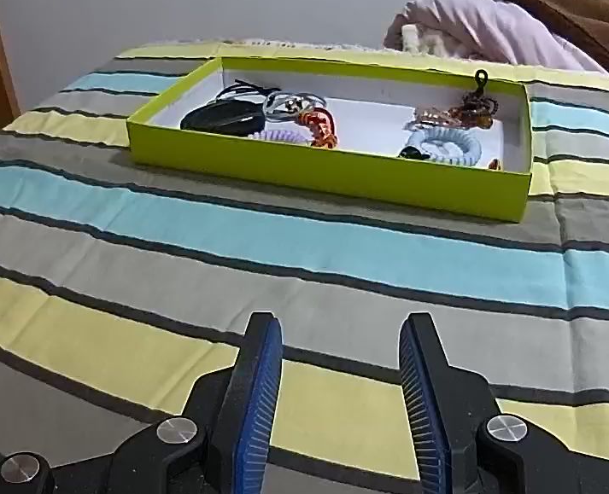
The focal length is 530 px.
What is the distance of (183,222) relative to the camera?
31.8 centimetres

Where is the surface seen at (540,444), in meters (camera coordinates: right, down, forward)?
(0.037, 0.032, 0.074)

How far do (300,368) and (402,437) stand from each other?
2.19 inches

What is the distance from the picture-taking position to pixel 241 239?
30.2 centimetres

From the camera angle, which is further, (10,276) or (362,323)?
(10,276)

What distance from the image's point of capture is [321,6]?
136.0 centimetres

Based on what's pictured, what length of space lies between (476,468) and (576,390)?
0.523ft

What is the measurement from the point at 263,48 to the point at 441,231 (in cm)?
37.1

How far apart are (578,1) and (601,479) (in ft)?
2.711

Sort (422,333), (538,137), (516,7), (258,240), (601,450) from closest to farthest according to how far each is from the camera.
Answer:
(422,333)
(601,450)
(258,240)
(538,137)
(516,7)

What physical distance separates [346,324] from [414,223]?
8.7 centimetres

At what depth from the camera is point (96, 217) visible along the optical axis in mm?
325

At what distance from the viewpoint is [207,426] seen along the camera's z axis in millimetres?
87

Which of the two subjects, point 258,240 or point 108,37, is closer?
point 258,240

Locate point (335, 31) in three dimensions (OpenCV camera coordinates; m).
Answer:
(0.084, -0.614, 1.411)

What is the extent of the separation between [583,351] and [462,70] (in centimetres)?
36.0

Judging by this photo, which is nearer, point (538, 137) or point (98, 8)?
point (538, 137)

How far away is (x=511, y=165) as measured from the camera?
1.138ft

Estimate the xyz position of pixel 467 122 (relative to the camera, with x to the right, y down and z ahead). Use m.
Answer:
(0.128, -0.097, 0.391)

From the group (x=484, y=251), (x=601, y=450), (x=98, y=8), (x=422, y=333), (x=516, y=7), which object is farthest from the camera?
(x=98, y=8)

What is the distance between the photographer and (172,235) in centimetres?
30.9

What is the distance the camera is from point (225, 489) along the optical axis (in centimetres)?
7.4

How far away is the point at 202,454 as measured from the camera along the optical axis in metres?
0.081
